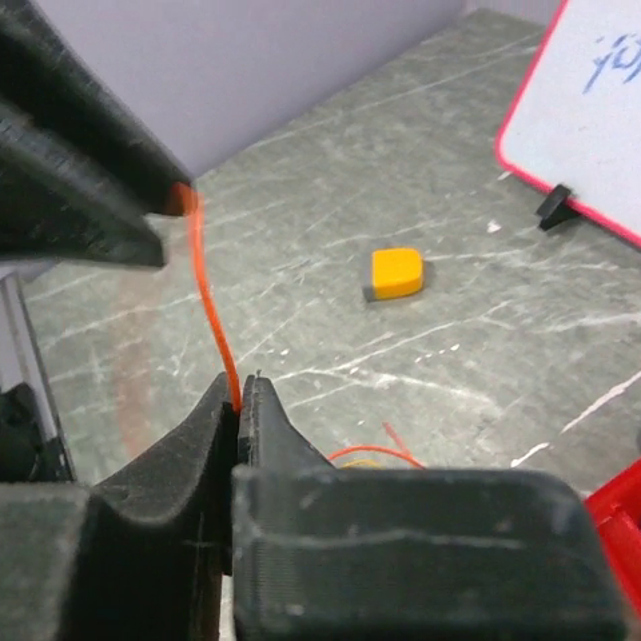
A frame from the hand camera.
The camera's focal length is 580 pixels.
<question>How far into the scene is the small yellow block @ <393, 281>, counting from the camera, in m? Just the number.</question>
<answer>0.498</answer>
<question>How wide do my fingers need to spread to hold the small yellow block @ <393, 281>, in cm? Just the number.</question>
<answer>4.8</answer>
